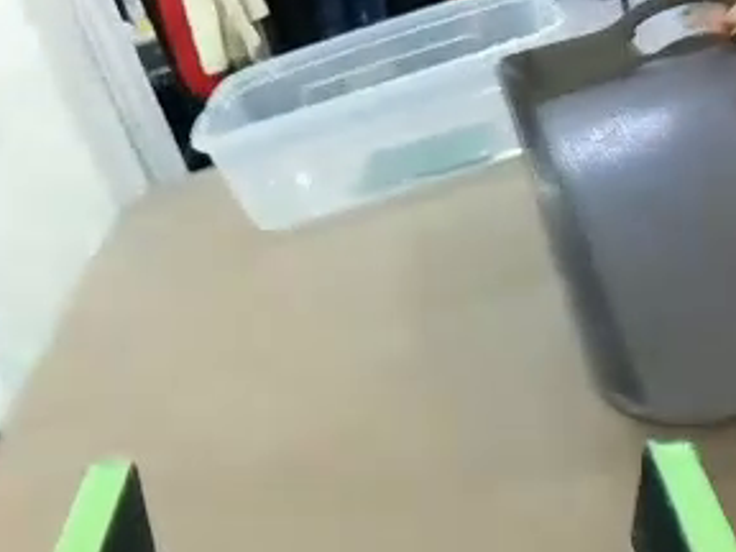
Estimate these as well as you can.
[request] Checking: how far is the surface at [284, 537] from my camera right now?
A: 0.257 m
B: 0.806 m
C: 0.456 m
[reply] C
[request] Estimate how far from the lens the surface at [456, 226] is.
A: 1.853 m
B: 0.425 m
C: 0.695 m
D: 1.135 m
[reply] C
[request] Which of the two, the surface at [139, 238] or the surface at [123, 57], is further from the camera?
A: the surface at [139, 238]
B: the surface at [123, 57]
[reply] B
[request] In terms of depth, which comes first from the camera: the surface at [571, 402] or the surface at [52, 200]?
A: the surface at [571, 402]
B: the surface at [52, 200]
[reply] A
